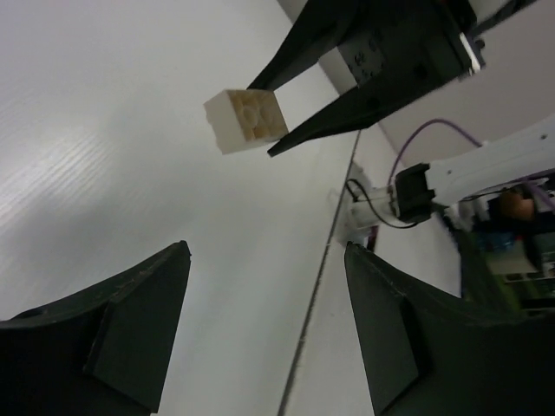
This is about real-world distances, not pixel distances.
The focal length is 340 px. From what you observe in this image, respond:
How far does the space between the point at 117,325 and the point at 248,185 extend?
378mm

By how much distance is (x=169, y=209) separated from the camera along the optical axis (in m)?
0.36

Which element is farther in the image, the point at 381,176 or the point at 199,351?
the point at 381,176

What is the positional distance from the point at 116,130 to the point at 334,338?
0.41 metres

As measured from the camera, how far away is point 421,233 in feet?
2.95

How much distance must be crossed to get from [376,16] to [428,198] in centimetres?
39.2

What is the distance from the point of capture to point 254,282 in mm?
423

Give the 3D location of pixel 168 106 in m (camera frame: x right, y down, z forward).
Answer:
(-0.129, -0.118, 0.390)

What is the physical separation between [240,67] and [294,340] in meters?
0.40

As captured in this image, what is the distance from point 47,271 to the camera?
26.3 cm

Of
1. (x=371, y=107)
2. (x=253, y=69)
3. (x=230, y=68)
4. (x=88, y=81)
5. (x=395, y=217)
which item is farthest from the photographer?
(x=395, y=217)

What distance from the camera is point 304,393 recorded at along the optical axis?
43.5 centimetres

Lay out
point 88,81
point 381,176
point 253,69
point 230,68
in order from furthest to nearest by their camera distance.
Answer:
1. point 381,176
2. point 253,69
3. point 230,68
4. point 88,81

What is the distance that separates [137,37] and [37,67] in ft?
0.40

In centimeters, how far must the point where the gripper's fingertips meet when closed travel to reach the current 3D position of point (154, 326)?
5.6

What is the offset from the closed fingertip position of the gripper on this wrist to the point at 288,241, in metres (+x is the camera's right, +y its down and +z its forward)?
(0.018, 0.029, 0.341)

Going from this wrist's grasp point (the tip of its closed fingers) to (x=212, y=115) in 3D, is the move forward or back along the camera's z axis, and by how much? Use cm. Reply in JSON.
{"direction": "forward", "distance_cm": 4.4}

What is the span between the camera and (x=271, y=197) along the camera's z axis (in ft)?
1.60

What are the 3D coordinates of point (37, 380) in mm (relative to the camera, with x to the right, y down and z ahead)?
(-43, 30, 59)

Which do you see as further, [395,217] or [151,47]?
[395,217]

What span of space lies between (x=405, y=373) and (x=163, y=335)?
0.08 m

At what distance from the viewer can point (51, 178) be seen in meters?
0.28

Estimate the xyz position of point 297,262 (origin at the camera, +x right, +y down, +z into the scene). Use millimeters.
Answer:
(25, 78, 494)

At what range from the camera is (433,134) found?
820 millimetres

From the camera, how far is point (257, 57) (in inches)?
21.56

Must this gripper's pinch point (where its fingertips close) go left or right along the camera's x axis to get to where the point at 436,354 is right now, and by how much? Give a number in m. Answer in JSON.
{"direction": "right", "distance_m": 0.036}

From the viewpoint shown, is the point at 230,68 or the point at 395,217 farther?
the point at 395,217
